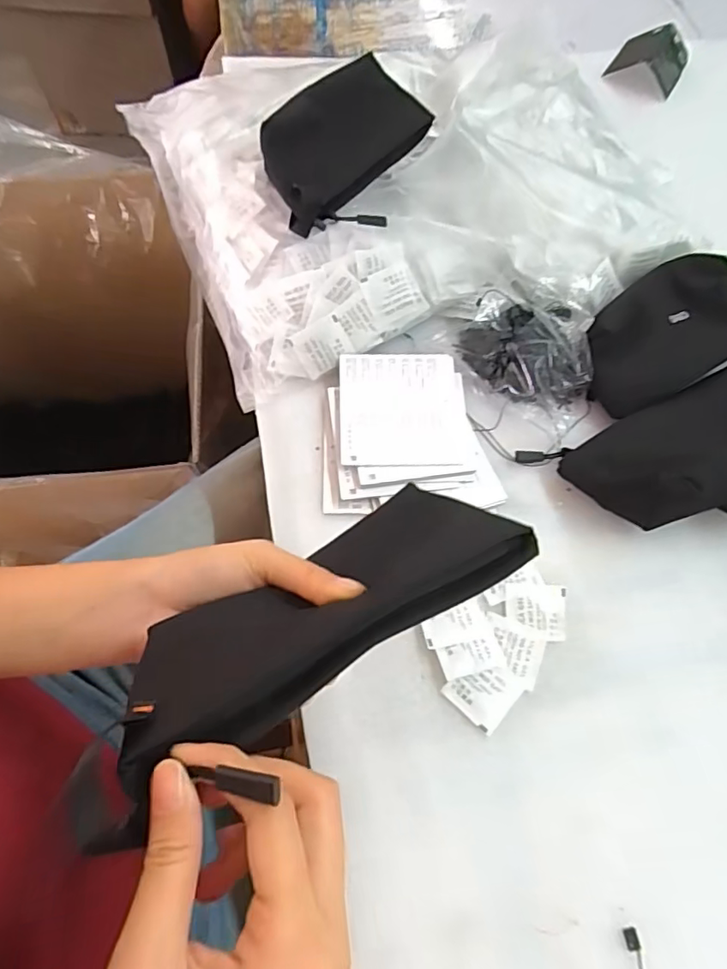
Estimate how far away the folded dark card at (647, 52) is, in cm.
68.3
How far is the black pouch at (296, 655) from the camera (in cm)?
25.1
